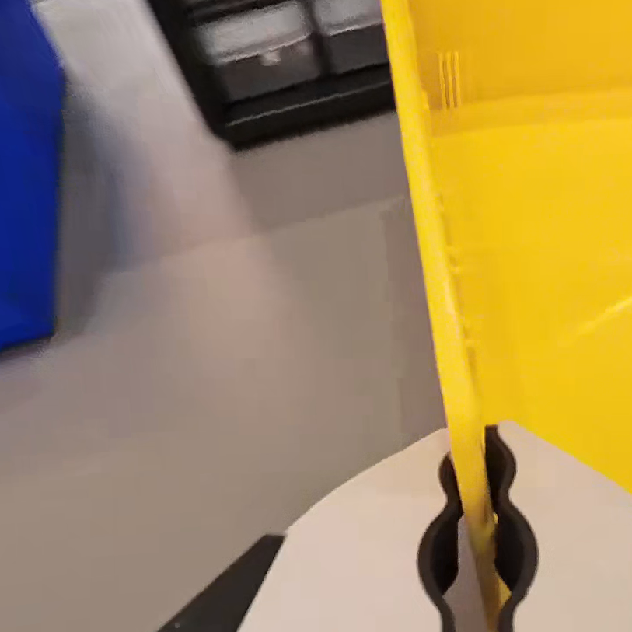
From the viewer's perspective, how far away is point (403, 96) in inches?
6.63

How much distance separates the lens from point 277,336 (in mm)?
305

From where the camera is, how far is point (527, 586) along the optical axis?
0.07 m

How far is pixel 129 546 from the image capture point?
0.817 feet

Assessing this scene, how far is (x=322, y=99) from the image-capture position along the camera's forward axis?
393mm

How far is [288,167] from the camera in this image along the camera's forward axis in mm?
393

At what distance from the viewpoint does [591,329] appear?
0.23m

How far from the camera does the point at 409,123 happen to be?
16.2cm

